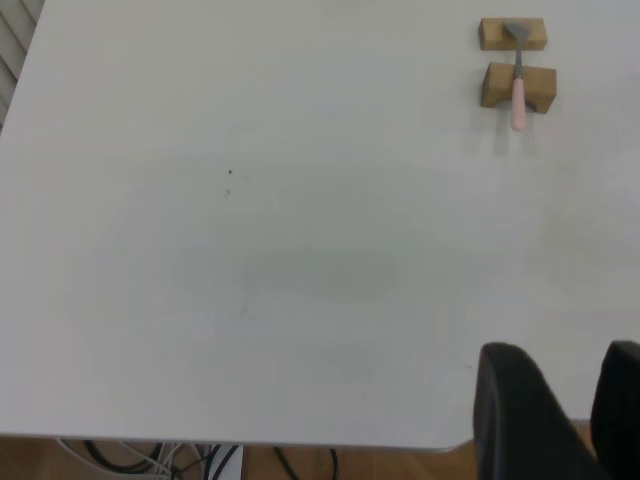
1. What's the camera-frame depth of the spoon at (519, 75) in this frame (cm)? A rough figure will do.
56cm, roughly.
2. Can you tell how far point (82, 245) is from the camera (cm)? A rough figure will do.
About 52cm from the camera.
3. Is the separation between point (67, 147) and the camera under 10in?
No
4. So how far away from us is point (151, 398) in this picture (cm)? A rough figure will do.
Point (151, 398) sits about 46cm away.
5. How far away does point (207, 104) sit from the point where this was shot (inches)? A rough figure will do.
23in or so.
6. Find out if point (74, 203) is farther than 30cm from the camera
Yes
